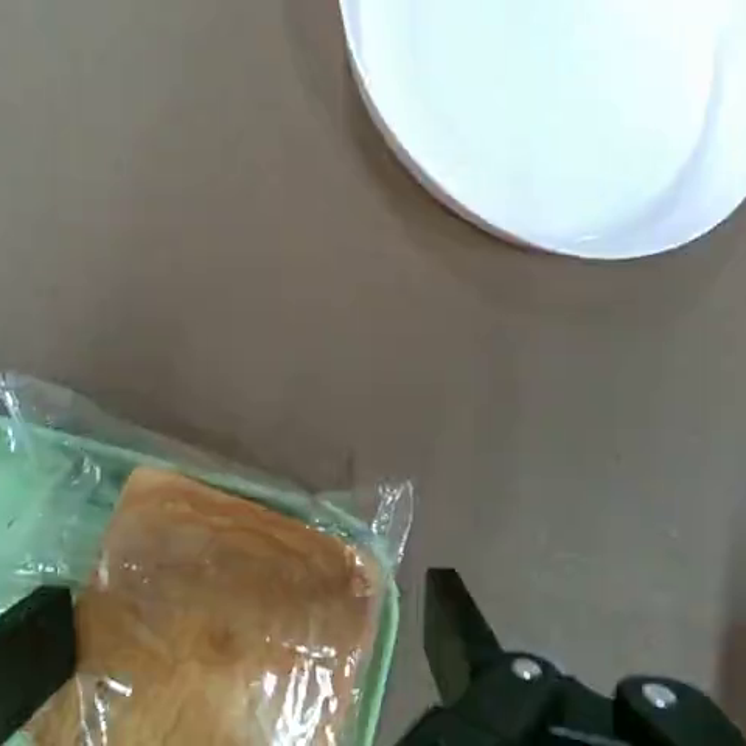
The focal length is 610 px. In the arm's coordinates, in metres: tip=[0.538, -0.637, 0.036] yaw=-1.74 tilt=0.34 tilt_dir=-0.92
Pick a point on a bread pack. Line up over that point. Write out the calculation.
Bread pack: pixel (226, 620)
Where the gripper would land: (252, 577)
Offset right in the image ≈ -0.008 m
Offset up in the image ≈ -0.007 m
Image right, in the arm's axes = (cos(yaw), sin(yaw)) = (cos(-1.74), sin(-1.74)) = (-0.168, -0.986)
Image up, in the arm's axes = (-sin(yaw), cos(yaw)) = (0.986, -0.168)
Move = offset right * image right + offset up * image up = -0.008 * (-0.168, -0.986) + (-0.007) * (0.986, -0.168) = (-0.006, 0.009) m
New position = tip + move = (0.538, -0.637) + (-0.006, 0.009) = (0.532, -0.628) m
Distance to move = sqrt((-0.006)^2 + 0.009^2) = 0.011 m
Already lined up (within 0.02 m)? 0.011 < 0.02, so yes
